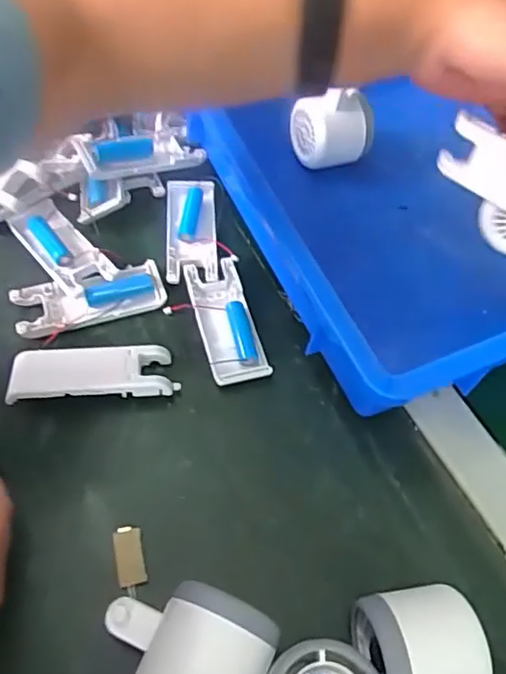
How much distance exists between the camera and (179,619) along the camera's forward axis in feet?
0.921

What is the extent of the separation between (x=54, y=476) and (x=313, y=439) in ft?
0.551

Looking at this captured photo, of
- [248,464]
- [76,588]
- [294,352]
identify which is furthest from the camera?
[294,352]

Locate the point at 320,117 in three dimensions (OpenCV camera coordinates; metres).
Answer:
(0.055, -0.179, 0.471)

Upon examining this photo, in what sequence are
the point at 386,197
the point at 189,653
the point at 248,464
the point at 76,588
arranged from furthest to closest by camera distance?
the point at 386,197, the point at 248,464, the point at 76,588, the point at 189,653

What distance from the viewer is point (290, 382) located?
410 millimetres

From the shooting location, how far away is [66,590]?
0.326 metres

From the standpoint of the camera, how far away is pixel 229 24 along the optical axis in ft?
0.974

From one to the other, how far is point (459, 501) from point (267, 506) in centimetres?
12.6

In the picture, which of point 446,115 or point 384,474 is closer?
point 384,474

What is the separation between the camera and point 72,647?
30.9 cm

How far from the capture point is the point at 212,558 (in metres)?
0.341

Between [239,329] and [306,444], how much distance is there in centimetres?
9.8

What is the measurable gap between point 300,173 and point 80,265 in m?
0.207

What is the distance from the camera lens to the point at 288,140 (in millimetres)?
503

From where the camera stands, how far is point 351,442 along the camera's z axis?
1.275 ft

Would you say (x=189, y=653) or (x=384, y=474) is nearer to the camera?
(x=189, y=653)

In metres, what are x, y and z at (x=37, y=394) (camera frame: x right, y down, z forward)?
(-0.138, 0.037, 0.372)

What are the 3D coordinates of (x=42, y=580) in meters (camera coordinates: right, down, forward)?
(-0.119, 0.138, 0.328)

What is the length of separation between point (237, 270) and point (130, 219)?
0.106 m

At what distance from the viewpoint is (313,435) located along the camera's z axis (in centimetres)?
38.9

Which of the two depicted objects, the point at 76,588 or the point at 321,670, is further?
the point at 76,588

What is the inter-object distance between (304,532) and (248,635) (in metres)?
0.091
